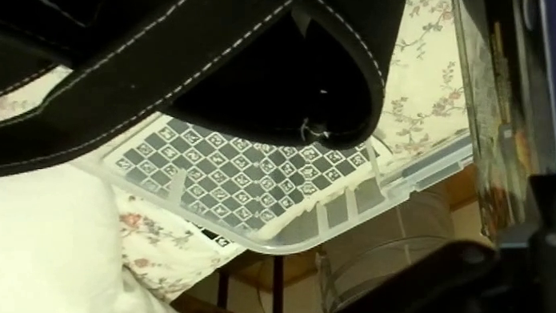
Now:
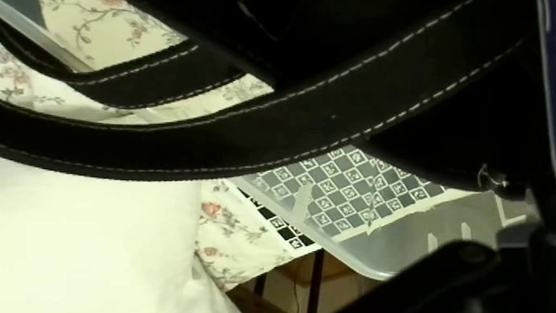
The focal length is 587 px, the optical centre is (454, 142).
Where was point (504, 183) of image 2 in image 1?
[326, 134]
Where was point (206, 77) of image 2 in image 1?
[18, 70]
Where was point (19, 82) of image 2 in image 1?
out of view
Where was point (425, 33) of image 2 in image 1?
out of view
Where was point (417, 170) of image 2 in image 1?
[244, 131]
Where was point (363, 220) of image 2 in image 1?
[249, 199]
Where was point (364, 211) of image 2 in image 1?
[249, 190]
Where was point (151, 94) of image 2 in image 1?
out of view
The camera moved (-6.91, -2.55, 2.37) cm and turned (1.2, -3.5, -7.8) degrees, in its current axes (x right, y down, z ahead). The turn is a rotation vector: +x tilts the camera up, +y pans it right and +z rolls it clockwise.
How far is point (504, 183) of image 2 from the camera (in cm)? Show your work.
Match in image 1: (326, 134)
Lens distortion: small
Without the rotation = (326, 134) rotated by (-1.2, 3.5, 7.8) degrees = (364, 132)
Disparity in x = 364 - 504 = -140 px
Pixels from centre = 364 - 454 = -90 px
Depth = (focal length * move right - pixels from centre * move ahead) / disparity = (587 * (-6.91) - (-90) * 2.37) / (-140) = (-4056.17 - (-213.3)) / (-140) = -3842.87 / (-140) = 27.4 cm
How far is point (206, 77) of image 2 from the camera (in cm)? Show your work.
Match in image 1: (18, 70)
Lens distortion: small
Without the rotation = (18, 70) rotated by (-1.2, 3.5, 7.8) degrees = (85, 32)
Disparity in x = 85 - 206 = -121 px
Pixels from centre = 85 - 454 = -369 px
Depth = (focal length * move right - pixels from centre * move ahead) / disparity = (587 * (-6.91) - (-369) * 2.37) / (-121) = (-4056.17 - (-874.53)) / (-121) = -3181.64 / (-121) = 26.3 cm
